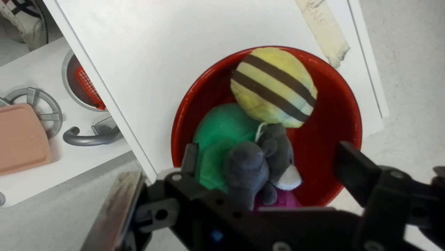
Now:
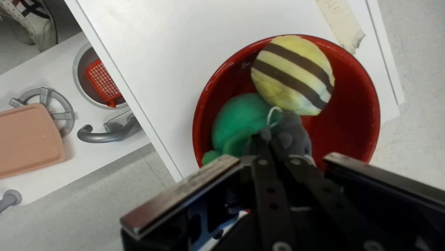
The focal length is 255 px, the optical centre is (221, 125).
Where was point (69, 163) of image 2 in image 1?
[56, 165]
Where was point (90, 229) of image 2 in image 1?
[77, 232]
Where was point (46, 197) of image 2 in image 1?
[33, 198]
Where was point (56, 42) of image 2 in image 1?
[46, 42]
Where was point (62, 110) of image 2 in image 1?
[50, 111]
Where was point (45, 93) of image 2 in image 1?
[32, 93]
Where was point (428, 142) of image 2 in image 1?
[419, 152]
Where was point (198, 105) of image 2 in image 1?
[177, 114]
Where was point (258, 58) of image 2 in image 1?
[237, 69]
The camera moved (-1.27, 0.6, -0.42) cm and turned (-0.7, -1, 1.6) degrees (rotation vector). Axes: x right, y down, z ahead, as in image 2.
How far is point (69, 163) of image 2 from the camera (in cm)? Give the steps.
Same point in image 1: (56, 165)
Lens distortion: small
Without the rotation = (56, 165) rotated by (0.7, 1, -1.6) degrees = (64, 166)
Shift in x = 64 - 69 = -5 px, too small to triangulate
Depth by eye ~ 65.8 cm
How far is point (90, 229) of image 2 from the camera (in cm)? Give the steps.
Same point in image 1: (77, 232)
Lens distortion: small
Without the rotation = (77, 232) rotated by (0.7, 1, -1.6) degrees = (86, 231)
Shift in x = 86 - 90 = -4 px, too small to triangulate
Depth by eye ~ 123.1 cm
